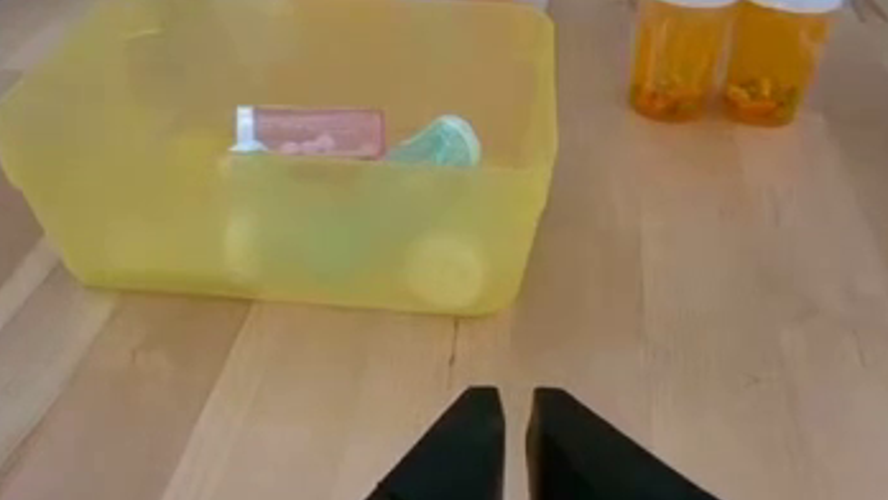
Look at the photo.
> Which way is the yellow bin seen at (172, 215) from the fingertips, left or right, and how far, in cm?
10.1 cm left.
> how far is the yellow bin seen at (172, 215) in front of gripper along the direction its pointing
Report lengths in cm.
About 17.3 cm.
